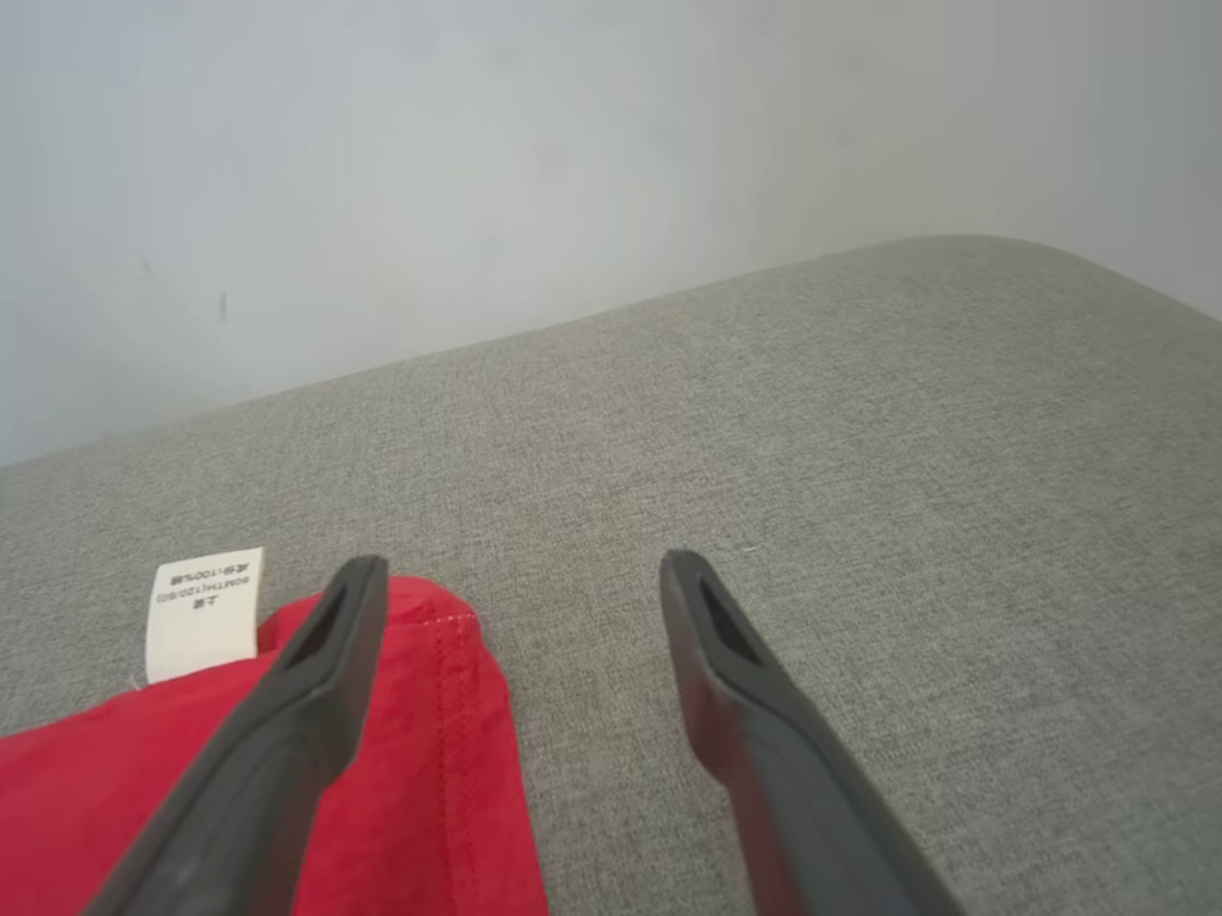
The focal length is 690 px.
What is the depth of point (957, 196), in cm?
46.2
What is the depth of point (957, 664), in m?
0.148
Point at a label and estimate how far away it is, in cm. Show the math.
Pixel: (206, 611)
Opposite edges: (147, 615), (256, 615)
Apparent size = 256 - 147 = 109 px
True size ≈ 2.5 cm
Distance = focal length * true size / apparent size = 690 * 2.5 / 109 = 15.8 cm
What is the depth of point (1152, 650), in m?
0.145
